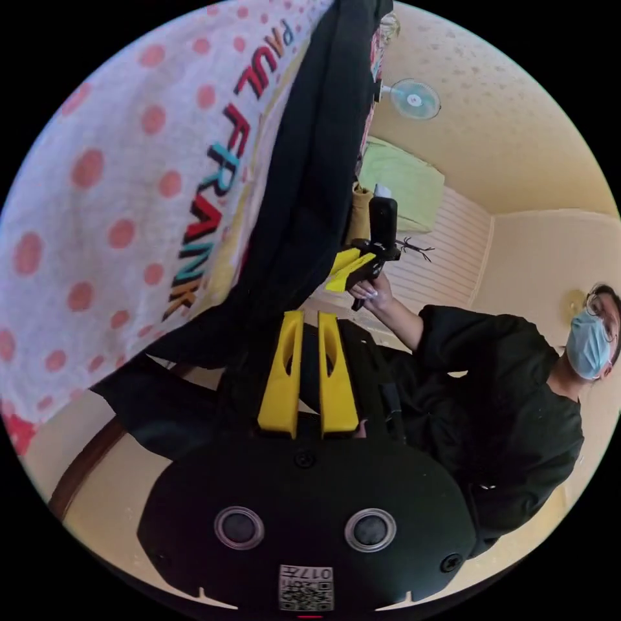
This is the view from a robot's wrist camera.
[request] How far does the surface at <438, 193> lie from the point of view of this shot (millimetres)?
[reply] Approx. 1804 millimetres.
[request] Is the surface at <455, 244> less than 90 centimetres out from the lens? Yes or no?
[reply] No.
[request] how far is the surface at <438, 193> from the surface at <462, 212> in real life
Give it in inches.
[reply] Approx. 28 inches.
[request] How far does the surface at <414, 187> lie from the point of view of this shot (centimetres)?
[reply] Approx. 181 centimetres.
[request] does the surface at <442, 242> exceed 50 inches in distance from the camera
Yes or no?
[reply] Yes.
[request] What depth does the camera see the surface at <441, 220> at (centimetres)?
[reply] Approx. 218 centimetres.
